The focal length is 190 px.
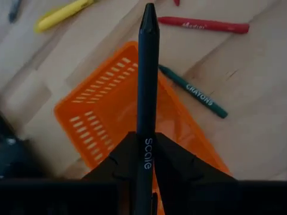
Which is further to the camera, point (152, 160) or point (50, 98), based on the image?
point (50, 98)

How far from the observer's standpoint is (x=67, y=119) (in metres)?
0.201

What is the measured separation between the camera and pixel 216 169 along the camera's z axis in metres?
0.066

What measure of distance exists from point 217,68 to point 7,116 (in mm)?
308

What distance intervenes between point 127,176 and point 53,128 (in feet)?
0.796

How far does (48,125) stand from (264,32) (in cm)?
28.0

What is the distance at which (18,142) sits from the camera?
26.5 cm

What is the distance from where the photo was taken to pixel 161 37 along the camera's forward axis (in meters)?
0.212

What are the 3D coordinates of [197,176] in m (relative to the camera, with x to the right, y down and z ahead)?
(0.017, 0.022, 0.061)

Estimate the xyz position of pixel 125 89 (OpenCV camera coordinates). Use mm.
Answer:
(-21, -21, 228)

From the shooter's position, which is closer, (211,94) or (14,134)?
(211,94)

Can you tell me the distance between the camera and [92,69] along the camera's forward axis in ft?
0.783

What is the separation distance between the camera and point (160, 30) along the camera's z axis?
21.1 cm

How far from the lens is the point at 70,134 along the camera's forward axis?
19.6cm

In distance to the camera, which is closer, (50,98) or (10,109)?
(50,98)

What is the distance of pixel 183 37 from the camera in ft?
0.676

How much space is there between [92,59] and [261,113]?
19.6 cm
